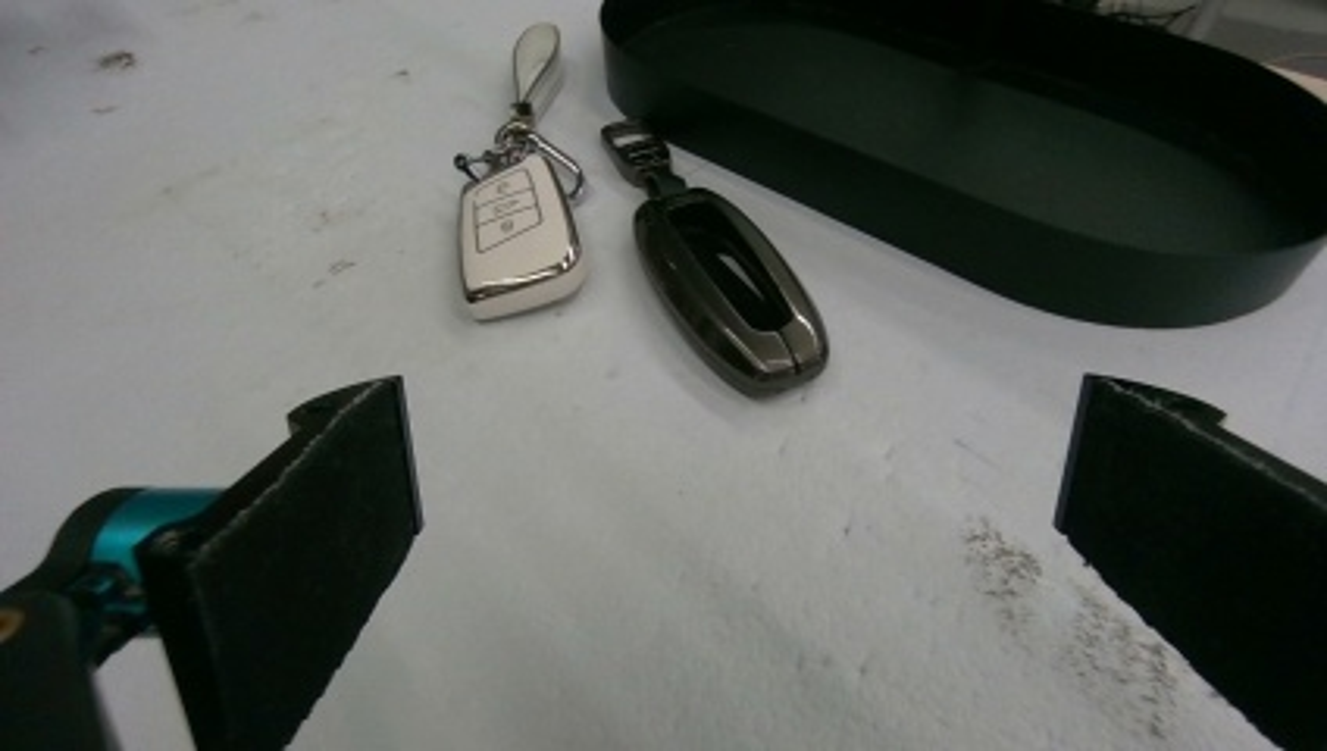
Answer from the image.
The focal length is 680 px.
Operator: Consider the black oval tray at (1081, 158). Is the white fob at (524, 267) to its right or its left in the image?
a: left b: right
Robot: a
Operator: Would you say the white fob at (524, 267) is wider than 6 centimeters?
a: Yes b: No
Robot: b
